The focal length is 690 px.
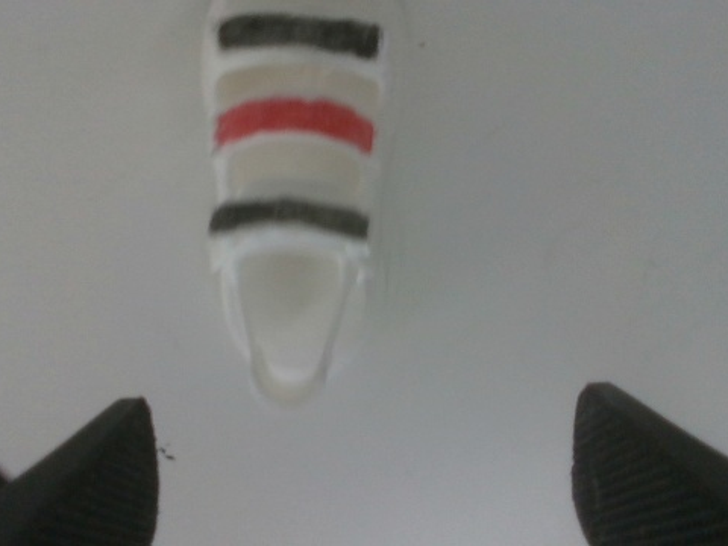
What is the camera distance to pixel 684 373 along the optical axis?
0.226 meters

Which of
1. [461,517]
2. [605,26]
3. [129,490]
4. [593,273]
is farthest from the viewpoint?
[461,517]

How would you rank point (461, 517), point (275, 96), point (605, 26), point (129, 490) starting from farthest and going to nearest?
point (461, 517) → point (605, 26) → point (275, 96) → point (129, 490)

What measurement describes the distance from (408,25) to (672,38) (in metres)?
0.073

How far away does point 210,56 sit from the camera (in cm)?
17.4

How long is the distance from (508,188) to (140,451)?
0.135 m

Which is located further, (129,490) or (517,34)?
(517,34)

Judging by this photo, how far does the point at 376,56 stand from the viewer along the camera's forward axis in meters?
0.173

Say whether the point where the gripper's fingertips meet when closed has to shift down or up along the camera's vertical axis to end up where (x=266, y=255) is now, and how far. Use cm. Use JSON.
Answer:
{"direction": "up", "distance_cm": 3.6}

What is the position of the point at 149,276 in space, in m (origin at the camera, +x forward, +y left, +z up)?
(0.214, 0.067, -0.001)

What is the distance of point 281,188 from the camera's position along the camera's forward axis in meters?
0.169

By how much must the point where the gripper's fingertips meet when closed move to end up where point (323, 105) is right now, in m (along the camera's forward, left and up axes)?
(0.049, 0.011, 0.072)

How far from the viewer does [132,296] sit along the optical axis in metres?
0.216

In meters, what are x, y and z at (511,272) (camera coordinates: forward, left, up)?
(0.214, -0.046, 0.000)

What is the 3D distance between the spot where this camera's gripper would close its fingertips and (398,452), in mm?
119

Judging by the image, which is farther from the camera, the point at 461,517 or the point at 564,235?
the point at 461,517

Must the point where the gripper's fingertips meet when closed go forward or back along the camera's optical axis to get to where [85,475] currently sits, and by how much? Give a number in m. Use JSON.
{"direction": "back", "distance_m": 0.028}

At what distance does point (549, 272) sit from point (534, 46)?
67mm

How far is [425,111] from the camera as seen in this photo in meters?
0.199

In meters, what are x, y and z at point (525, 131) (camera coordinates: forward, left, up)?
(0.200, -0.047, 0.041)

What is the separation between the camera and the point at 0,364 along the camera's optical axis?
0.736 ft

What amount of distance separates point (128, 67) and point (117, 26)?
1.1cm

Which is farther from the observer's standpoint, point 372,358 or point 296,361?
point 372,358

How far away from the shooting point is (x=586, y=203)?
207 millimetres

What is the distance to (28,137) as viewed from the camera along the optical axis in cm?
20.0

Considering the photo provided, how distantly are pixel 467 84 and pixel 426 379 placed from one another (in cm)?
9.4

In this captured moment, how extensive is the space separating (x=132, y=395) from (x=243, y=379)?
0.038 meters
